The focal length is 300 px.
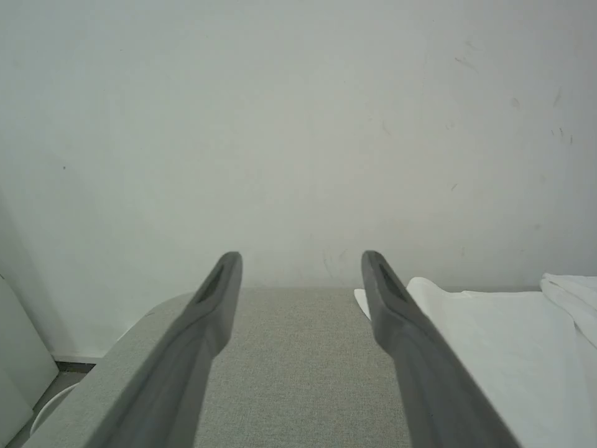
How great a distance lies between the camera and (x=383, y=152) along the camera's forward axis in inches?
19.94

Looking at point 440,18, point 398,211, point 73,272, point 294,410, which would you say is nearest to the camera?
point 294,410

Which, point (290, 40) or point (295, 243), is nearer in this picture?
point (290, 40)

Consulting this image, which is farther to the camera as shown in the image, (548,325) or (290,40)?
(290,40)

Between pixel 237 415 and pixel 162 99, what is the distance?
1.622 ft

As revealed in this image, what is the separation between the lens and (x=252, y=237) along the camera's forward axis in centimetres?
60.1

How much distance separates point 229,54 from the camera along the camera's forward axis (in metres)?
0.484

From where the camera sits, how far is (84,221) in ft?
2.100

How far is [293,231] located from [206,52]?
0.328 meters

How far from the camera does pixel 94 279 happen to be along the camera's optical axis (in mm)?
692

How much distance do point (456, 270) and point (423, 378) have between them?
0.573m

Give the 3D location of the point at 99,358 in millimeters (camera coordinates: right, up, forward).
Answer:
(-517, -348, 782)

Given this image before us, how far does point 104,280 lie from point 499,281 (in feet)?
2.746

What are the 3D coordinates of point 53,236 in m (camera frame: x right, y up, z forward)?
(-0.528, -0.028, 0.665)

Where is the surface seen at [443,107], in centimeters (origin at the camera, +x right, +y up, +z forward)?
(22.6, 18.1, 46.5)

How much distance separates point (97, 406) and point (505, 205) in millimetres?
650

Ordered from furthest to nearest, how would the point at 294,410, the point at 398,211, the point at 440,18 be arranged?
the point at 398,211
the point at 440,18
the point at 294,410

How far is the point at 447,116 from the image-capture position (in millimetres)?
469

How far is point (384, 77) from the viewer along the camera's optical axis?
46.2 centimetres

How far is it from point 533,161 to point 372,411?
47.9cm

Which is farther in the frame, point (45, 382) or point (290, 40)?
point (45, 382)

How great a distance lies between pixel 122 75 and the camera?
0.522 metres

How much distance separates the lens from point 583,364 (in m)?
0.255
